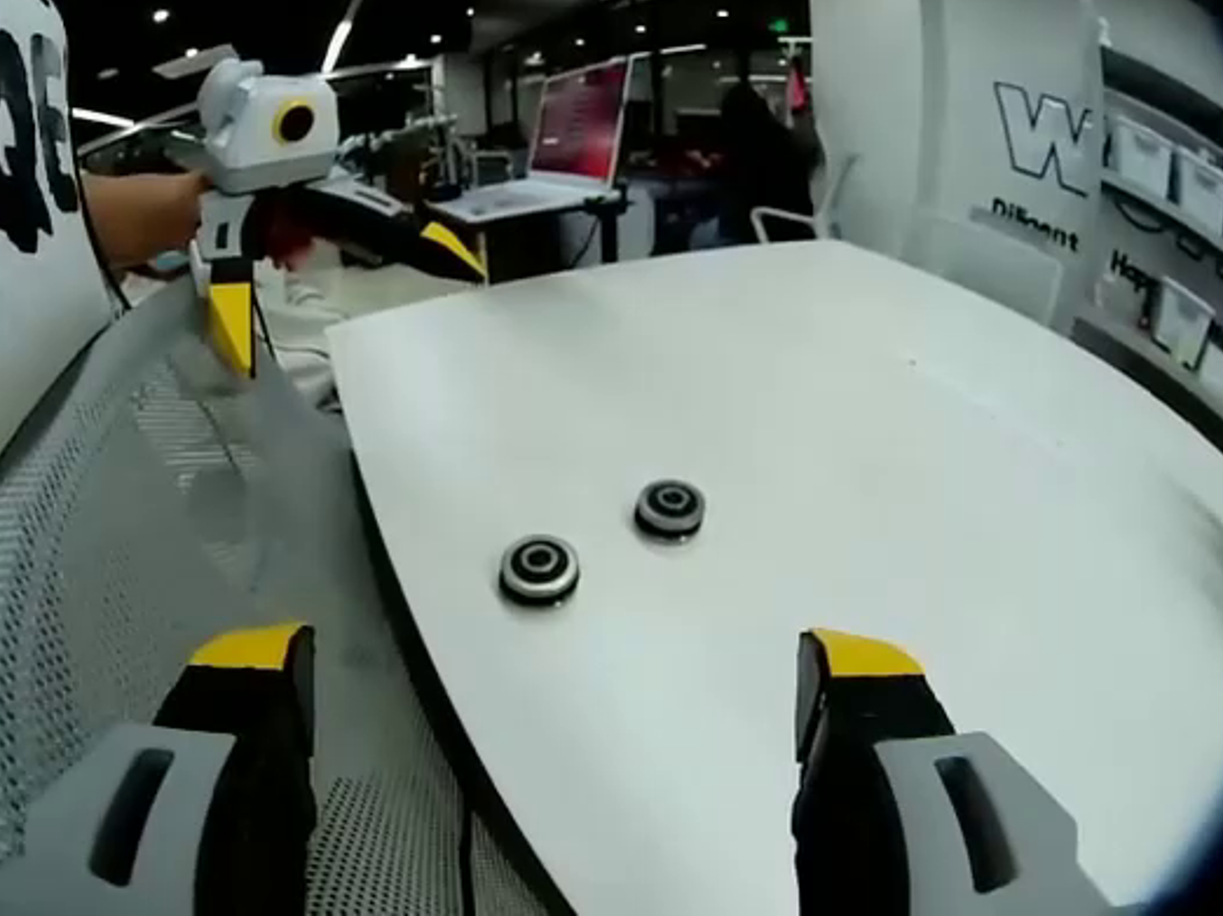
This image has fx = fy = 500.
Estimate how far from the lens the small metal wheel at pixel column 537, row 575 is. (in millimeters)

Around 246 millimeters.

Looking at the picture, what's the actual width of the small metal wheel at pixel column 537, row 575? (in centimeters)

4.1 centimeters, roughly.

